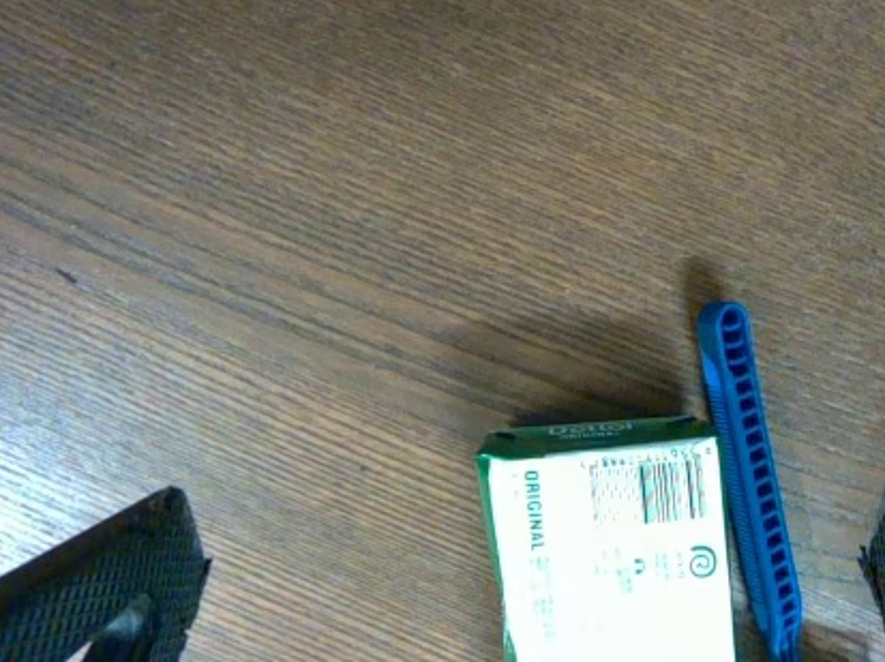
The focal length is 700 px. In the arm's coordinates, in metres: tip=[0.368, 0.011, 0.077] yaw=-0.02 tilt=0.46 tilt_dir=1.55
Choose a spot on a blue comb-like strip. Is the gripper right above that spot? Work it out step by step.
Blue comb-like strip: pixel (723, 320)
Where the gripper would land: (538, 413)
Error right in the picture ≈ 0.047 m
Error up in the picture ≈ 0.024 m
Picture right, in the arm's axes = (cos(yaw), sin(yaw)) = (cos(-0.02), sin(-0.02)) = (1.000, -0.020)
Picture up, in the arm's axes = (-sin(yaw), cos(yaw)) = (0.020, 1.000)
Move = error right * picture right + error up * picture up = 0.047 * (1.000, -0.020) + 0.024 * (0.020, 1.000) = (0.047, 0.023) m
Target = tip + move = (0.368, 0.011) + (0.047, 0.023) = (0.415, 0.034) m
Length of the move = sqrt(0.047^2 + 0.023^2) = 0.052 m
Lined up (within 0.02 m)? 0.052 >= 0.02, so no
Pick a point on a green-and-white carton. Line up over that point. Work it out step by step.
Green-and-white carton: pixel (605, 513)
Where the gripper would land: (538, 413)
Error right in the picture ≈ 0.015 m
Error up in the picture ≈ -0.018 m
Picture right, in the arm's axes = (cos(yaw), sin(yaw)) = (cos(-0.02), sin(-0.02)) = (1.000, -0.020)
Picture up, in the arm's axes = (-sin(yaw), cos(yaw)) = (0.020, 1.000)
Move = error right * picture right + error up * picture up = 0.015 * (1.000, -0.020) + (-0.018) * (0.020, 1.000) = (0.015, -0.018) m
Target = tip + move = (0.368, 0.011) + (0.015, -0.018) = (0.383, -0.007) m
Length of the move = sqrt(0.015^2 + (-0.018)^2) = 0.023 m
Lined up already (within 0.02 m)? 0.023 >= 0.02, so no
